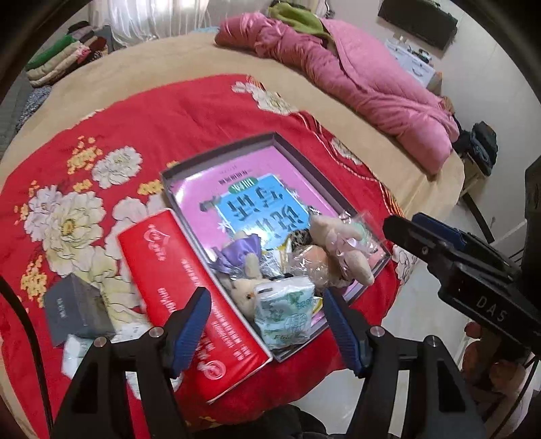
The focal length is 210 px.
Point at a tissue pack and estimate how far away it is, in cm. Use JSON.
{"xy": [287, 311], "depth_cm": 18.0}
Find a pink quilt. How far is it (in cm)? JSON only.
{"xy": [355, 74], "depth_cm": 51.0}
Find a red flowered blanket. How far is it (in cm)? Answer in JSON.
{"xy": [176, 114], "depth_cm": 38.2}
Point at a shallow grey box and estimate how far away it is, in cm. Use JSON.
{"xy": [284, 141], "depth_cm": 35.2}
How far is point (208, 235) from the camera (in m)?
0.274
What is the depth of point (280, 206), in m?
0.315
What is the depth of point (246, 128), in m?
0.385
